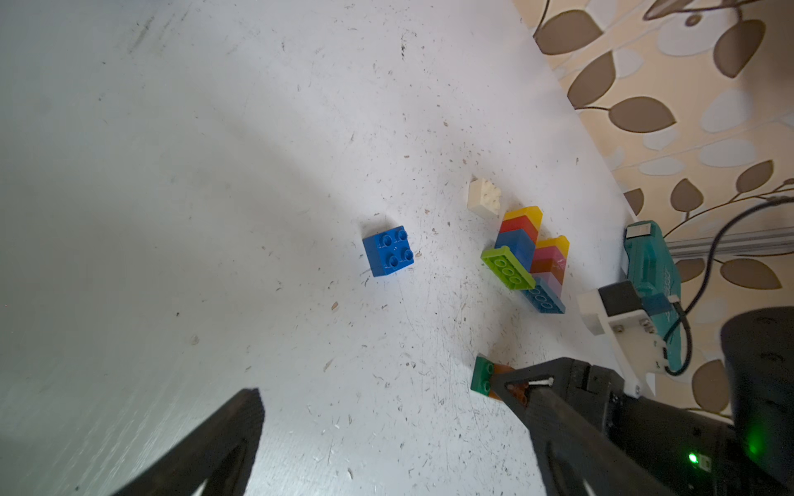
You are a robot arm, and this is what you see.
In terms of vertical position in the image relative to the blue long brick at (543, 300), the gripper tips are further down.
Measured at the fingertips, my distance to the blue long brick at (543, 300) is 0.31 m.
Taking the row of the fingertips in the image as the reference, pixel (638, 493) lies below it.
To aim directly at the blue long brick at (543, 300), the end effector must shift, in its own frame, down.
